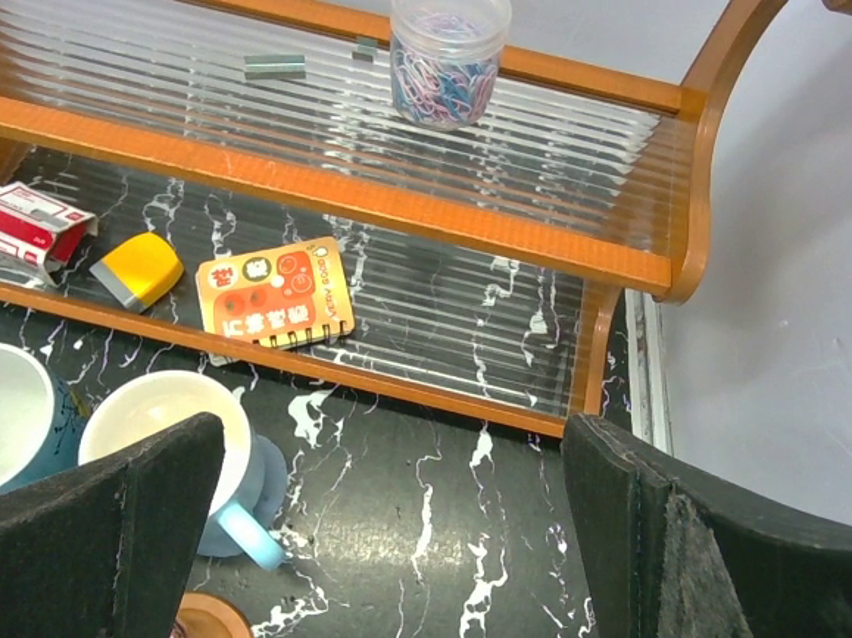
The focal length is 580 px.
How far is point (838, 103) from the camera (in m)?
0.32
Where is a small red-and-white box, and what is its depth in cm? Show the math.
Location: (15, 228)
Endpoints: (9, 269), (42, 195)
Apparent size = √((42 − 9)² + (269 − 195)²) = 81 px
Real size ≈ 6.0 cm
Distance = focal length × real size / apparent size = 580 × 6.0 / 81 = 43.0 cm
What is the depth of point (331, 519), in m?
0.38
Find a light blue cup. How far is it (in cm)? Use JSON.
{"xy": [18, 419], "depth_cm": 34.3}
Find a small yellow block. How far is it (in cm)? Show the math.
Location: (143, 268)
Endpoints: (112, 292), (171, 247)
Apparent size = √((171 − 112)² + (292 − 247)²) = 74 px
Real size ≈ 5.1 cm
Distance = focal length × real size / apparent size = 580 × 5.1 / 74 = 40.0 cm
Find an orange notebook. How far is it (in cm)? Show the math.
Location: (280, 297)
Endpoints: (201, 313), (347, 283)
Apparent size = √((347 − 201)² + (313 − 283)²) = 149 px
Real size ≈ 10.7 cm
Distance = focal length × real size / apparent size = 580 × 10.7 / 149 = 41.7 cm
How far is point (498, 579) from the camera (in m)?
0.38
